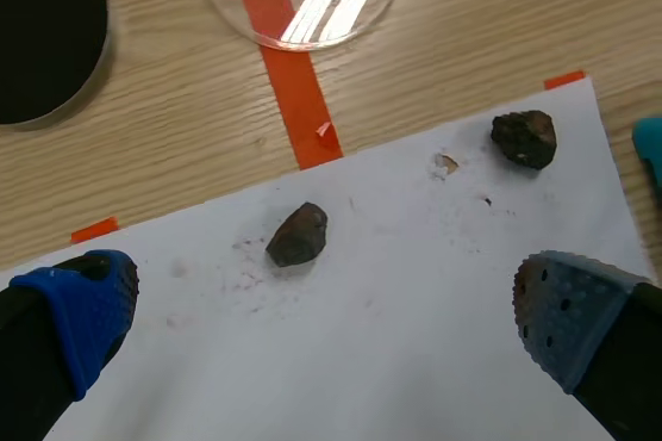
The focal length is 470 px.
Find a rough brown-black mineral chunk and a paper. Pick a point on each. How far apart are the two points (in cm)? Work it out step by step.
Rough brown-black mineral chunk: pixel (298, 241), depth ≈ 18.5 cm
Paper: pixel (354, 398), depth ≈ 20.3 cm
Gap across the image ≈ 7.2 cm
Depth gap = 20.3 − 18.5 = 1.8 cm
Total distance = √(gap across the image² + depth gap²) = √(7.2² + 1.8²) = 7.4 cm
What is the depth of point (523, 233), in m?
0.21
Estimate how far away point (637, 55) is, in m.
0.21
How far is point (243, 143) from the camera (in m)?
0.20
